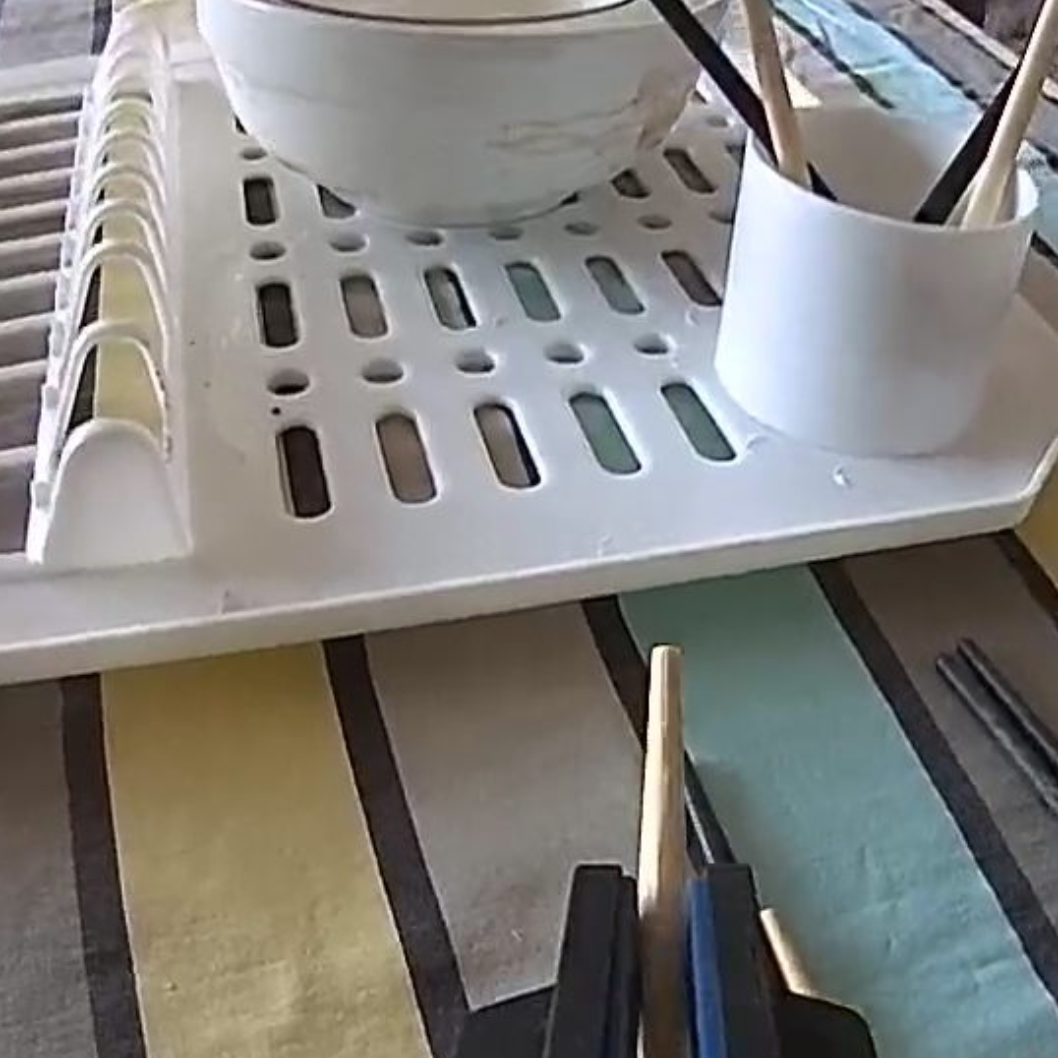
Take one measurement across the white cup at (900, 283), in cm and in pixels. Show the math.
Real size ~ 6.4 cm
Endpoints: (731, 259), (1011, 300)
Size in pixels = sqrt((1011 - 731)**2 + (300 - 259)**2) = 283 px
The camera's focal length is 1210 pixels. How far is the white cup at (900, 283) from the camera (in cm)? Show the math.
Depth = focal length * real size / size in pixels = 1210 * 6.4 / 283 = 27.4 cm
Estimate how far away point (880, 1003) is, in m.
0.19
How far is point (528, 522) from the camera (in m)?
0.25
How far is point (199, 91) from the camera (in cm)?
38.4
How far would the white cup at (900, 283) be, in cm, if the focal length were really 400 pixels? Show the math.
Depth = focal length * real size / size in pixels = 400 * 6.4 / 283 = 9.0 cm
